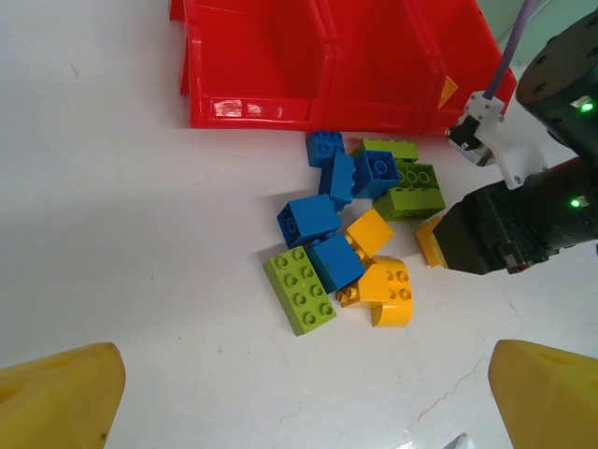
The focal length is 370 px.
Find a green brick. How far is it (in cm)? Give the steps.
Position in the image: (304, 299)
Edges: (281, 254), (317, 326)
Apparent size = sqrt((317 - 281)**2 + (326 - 254)**2) = 80 px
True size ~ 6.1 cm
Depth = focal length * true size / apparent size = 370 * 6.1 / 80 = 28.2 cm
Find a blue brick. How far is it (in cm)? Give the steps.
Position in the image: (306, 219)
Edges: (281, 229), (333, 208)
Apparent size = sqrt((333 - 281)**2 + (229 - 208)**2) = 56 px
True size ~ 4.8 cm
Depth = focal length * true size / apparent size = 370 * 4.8 / 56 = 31.7 cm
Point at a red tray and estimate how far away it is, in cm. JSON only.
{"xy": [277, 65], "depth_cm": 38.1}
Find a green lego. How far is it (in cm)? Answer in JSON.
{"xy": [404, 152], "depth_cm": 37.1}
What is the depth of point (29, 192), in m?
0.26
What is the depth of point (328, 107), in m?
0.34
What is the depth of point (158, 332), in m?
0.26
